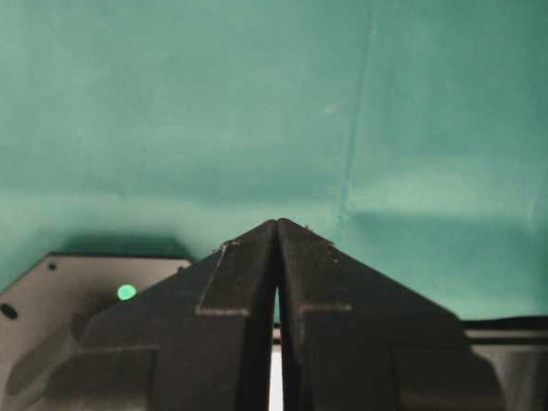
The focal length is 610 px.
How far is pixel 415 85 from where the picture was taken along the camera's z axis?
41.6 cm

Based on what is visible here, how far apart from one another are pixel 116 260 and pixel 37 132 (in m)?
0.093

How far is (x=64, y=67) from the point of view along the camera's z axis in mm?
371

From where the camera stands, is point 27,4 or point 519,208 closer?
point 27,4

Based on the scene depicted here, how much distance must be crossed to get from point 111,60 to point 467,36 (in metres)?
0.236

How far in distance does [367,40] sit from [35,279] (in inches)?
10.36

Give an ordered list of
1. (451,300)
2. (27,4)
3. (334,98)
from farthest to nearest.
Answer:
(451,300) → (334,98) → (27,4)

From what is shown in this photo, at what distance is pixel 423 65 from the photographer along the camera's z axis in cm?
41.3

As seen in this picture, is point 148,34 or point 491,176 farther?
point 491,176

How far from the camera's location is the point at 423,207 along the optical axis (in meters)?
0.442

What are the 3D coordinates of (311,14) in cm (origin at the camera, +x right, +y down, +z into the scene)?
(2.4, -12.2, 39.0)

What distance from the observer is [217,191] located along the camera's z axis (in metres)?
0.409

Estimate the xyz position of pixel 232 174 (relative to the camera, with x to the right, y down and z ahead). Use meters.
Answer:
(-0.028, -0.021, 0.408)

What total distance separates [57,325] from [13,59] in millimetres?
168

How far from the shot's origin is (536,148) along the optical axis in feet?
1.466

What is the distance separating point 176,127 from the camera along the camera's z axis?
0.393 metres

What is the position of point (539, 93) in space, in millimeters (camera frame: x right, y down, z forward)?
(190, -81, 435)

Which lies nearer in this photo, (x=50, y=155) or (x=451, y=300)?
(x=50, y=155)

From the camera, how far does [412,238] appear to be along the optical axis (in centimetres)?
44.7

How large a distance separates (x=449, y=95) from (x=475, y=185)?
7.1 centimetres

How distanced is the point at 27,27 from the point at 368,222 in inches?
10.04

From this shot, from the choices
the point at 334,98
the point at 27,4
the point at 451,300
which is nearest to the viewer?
the point at 27,4

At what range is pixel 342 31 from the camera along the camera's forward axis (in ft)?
1.301
